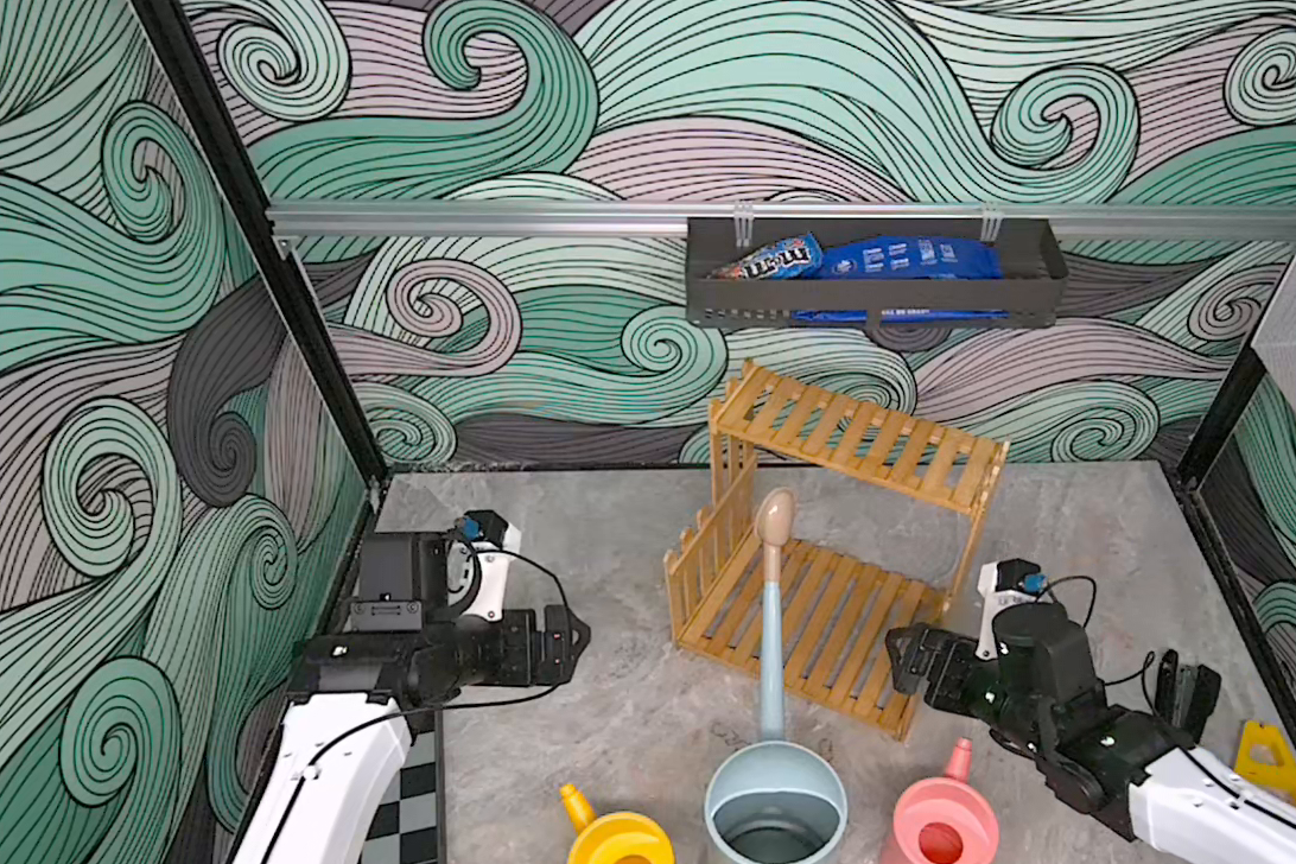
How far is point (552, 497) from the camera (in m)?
1.209
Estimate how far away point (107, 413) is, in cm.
76.6
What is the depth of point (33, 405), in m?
0.681
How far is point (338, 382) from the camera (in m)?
1.136
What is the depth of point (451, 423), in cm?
122.7
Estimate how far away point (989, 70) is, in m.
0.867
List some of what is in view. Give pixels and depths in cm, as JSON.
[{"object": "pink watering can", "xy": [940, 837], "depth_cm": 79.5}, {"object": "blue snack bag", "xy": [870, 255], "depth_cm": 94.3}, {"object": "M&M candy bag", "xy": [798, 258], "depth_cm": 93.4}, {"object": "black and white checkerboard", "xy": [406, 852], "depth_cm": 84.7}]
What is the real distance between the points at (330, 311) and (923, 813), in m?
0.917
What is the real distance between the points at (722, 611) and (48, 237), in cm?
72.5
